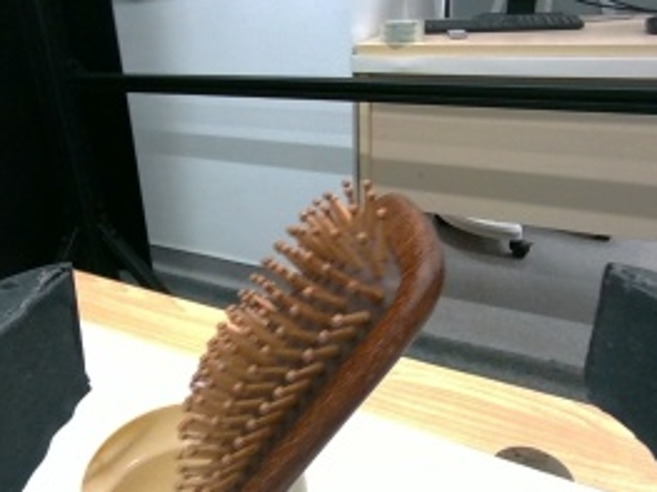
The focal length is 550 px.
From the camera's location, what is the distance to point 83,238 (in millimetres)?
1468

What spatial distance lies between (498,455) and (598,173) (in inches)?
40.84

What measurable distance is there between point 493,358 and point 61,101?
1272 mm

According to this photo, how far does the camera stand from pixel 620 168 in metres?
1.220

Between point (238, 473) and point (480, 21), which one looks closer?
point (238, 473)

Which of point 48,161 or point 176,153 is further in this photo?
point 176,153

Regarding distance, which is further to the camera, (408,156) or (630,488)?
(408,156)

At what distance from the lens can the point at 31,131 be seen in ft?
4.618

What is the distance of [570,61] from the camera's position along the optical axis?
1113 millimetres

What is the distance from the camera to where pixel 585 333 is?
1489 mm

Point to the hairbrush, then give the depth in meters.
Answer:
(316, 350), 0.153 meters

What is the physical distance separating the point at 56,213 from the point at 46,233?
0.065m

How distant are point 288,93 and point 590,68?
0.597 metres

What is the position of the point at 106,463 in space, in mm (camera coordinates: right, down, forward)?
(-96, 94, 225)

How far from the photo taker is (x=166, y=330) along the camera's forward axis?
1.639 ft

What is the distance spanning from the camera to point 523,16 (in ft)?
4.877

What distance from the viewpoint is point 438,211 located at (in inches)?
56.60

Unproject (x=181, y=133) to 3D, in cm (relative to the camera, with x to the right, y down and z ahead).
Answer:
(-44.5, -33.8, 160.0)
